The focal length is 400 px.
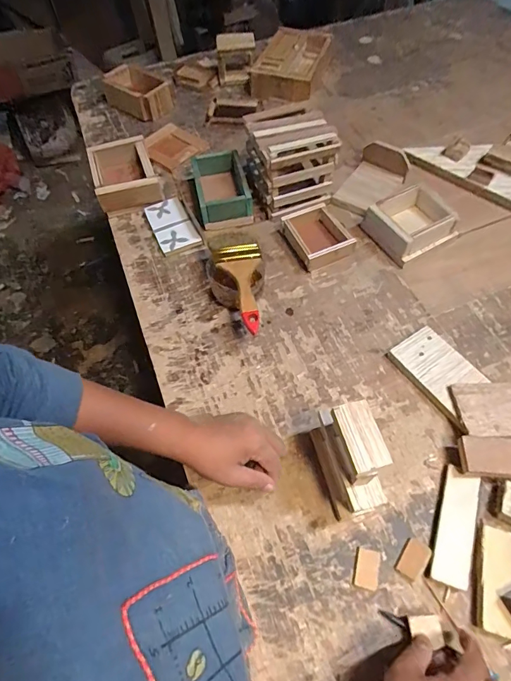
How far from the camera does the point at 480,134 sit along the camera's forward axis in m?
0.833

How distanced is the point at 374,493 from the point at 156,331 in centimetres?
38.8

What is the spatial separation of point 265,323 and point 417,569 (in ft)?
1.210

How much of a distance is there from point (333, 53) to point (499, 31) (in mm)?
401

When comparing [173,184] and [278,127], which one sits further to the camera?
[173,184]

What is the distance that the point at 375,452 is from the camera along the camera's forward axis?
382mm

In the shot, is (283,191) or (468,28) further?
(468,28)

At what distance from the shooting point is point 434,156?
2.531 ft

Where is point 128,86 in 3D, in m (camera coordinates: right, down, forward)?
(-0.298, -0.597, 0.952)

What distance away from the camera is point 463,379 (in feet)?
1.769

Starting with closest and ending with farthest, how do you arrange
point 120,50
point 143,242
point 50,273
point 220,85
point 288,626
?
point 288,626
point 143,242
point 220,85
point 50,273
point 120,50

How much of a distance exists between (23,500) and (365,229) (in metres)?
0.647

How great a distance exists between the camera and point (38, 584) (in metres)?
0.189

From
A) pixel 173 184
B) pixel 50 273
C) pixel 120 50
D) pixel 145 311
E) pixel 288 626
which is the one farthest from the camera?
pixel 120 50

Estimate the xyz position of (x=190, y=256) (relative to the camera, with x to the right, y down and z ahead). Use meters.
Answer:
(-0.113, -0.145, 0.698)

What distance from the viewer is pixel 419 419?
1.750 ft

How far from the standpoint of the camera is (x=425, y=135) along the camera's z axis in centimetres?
83.4

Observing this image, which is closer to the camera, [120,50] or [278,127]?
[278,127]

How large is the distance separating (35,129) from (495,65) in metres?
1.930

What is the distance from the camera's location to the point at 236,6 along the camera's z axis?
181.3cm

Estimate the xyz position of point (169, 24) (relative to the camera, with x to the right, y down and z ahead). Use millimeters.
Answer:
(-354, -1308, 1672)

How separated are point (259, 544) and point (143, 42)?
6.973ft

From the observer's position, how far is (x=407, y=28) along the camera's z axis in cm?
101.3
